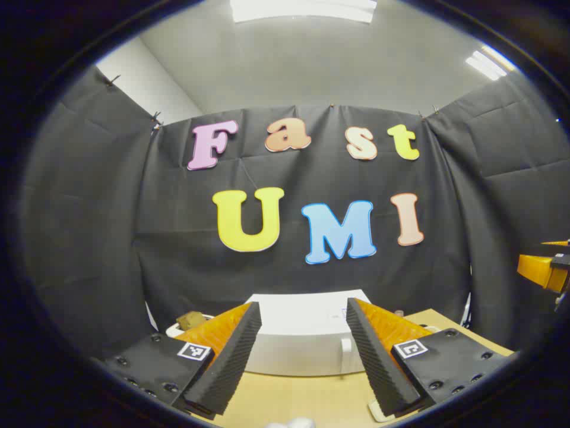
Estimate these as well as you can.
**Question:** Would the spot at (284,89) be farther from the viewpoint than the spot at (213,229)? Answer yes or no.
**Answer:** yes

**Question:** How far is the spot at (357,150) from where the picture was taken in millimeters? No need to be exact.
**Answer:** 1015 mm

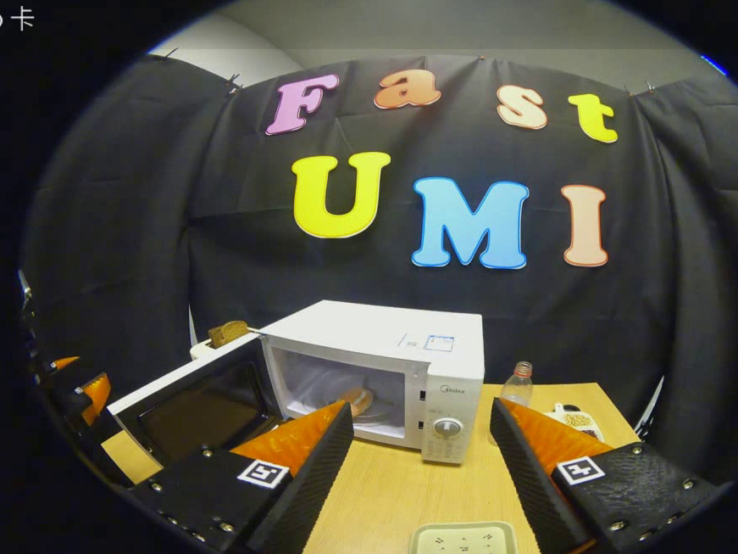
**Question:** Would the spot at (547,184) be farther from the viewpoint than the spot at (335,436)? Answer yes or no.
**Answer:** yes

**Question:** How far is the spot at (387,456) from where the picture was taken in millimeters? No need to be exact.
**Answer:** 385 mm

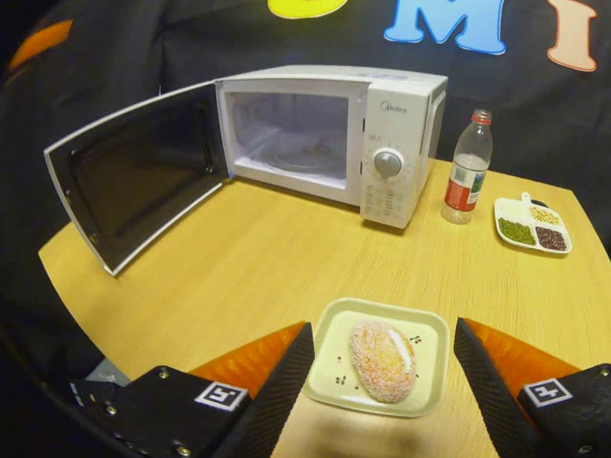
**Question:** Would the spot at (320,198) be farther from the viewpoint than the spot at (271,140)? Answer yes or no.
**Answer:** no

**Question:** How far is the spot at (439,147) from where the picture was taken in millimeters? No need to be exact.
**Answer:** 684 mm

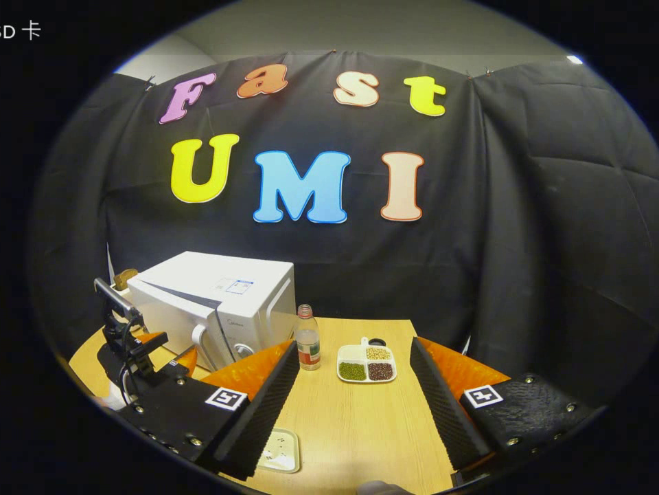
**Question:** Would the spot at (171,304) be farther from the viewpoint than the spot at (210,150)? Answer yes or no.
**Answer:** no

**Question:** How far is the spot at (456,328) from where the picture was taken in millimeters? No need to be exact.
**Answer:** 823 mm

